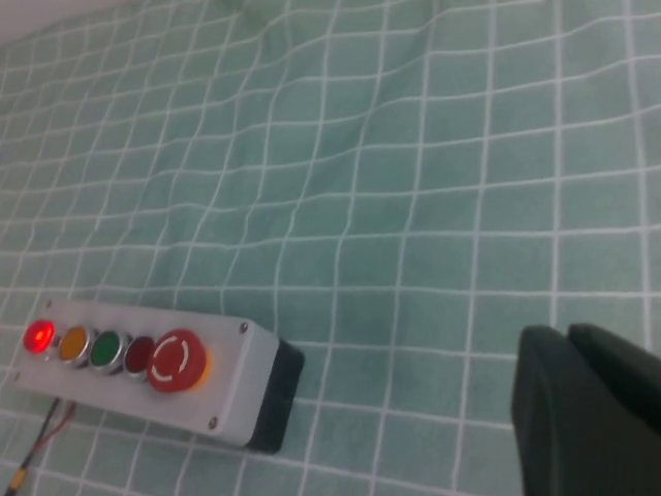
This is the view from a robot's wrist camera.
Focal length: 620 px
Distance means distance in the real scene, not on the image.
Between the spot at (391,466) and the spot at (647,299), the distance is 170 millimeters.
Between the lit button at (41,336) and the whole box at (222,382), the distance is 156 millimeters.
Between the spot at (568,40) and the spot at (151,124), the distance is 405 millimeters.
